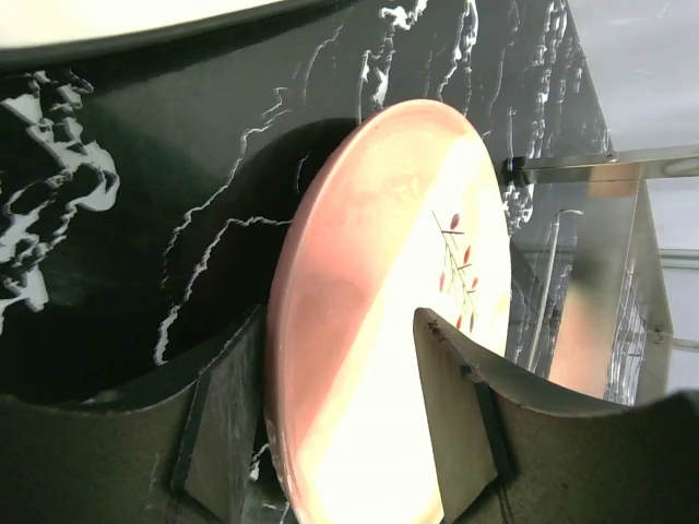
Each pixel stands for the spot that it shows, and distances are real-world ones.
straight-line distance the spot at <593, 377> to the spot at <22, 469>: 26.5 cm
distance camera to the spot at <158, 404>: 6.6 cm
sensor-to-spot at <623, 131> distance: 52.4 cm
range delta the spot at <262, 341> minus the spot at <22, 469>: 9.1 cm
dist the spot at <623, 131> to the spot at <544, 164>: 31.5 cm
the spot at <544, 164> depth estimate: 30.1 cm
nearer of the spot at <593, 377> and the spot at <115, 262>: the spot at <115, 262>
